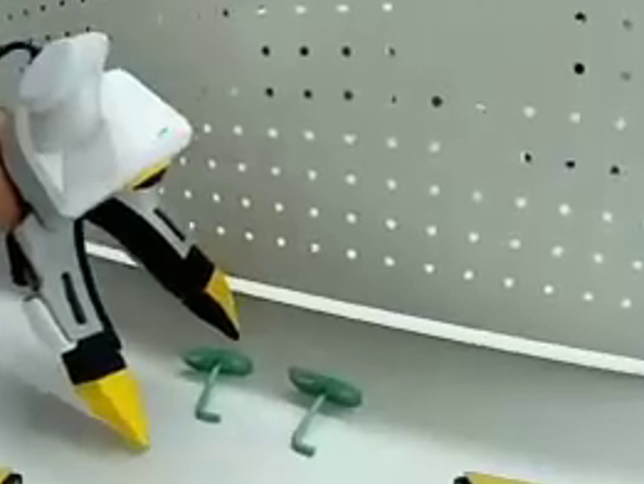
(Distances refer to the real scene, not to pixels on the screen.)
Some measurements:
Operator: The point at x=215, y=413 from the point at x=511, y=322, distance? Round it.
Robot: about 19 cm
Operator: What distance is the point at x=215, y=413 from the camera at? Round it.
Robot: about 28 cm
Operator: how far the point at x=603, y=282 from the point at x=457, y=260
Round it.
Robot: about 9 cm
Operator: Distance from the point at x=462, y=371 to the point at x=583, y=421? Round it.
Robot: about 8 cm
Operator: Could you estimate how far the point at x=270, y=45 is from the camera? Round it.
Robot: about 30 cm
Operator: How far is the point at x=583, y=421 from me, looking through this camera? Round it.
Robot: about 26 cm
